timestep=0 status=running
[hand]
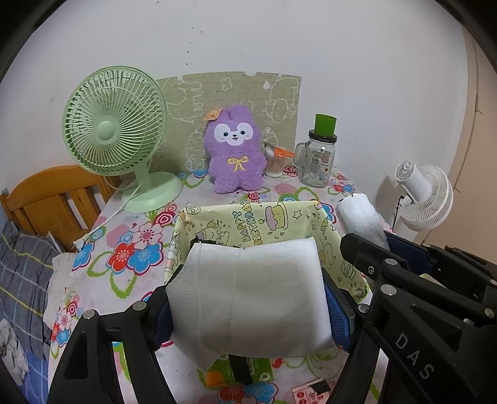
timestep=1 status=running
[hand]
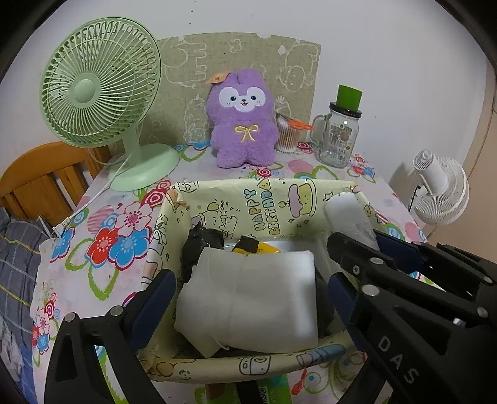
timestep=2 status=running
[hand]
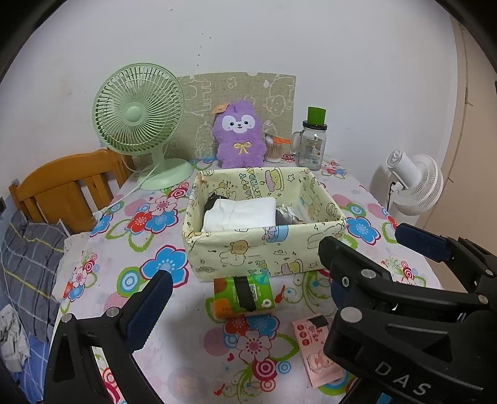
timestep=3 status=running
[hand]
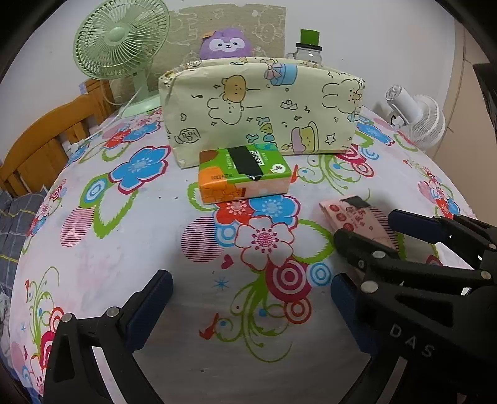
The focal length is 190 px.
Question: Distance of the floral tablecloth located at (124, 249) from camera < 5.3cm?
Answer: No

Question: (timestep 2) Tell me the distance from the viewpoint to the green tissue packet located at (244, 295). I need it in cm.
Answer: 21.5cm

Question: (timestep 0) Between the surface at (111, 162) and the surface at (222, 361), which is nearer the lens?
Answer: The surface at (222, 361)

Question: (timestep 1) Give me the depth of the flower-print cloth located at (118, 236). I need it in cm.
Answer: 23.8cm

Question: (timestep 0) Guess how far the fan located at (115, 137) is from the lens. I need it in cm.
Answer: 23.9cm

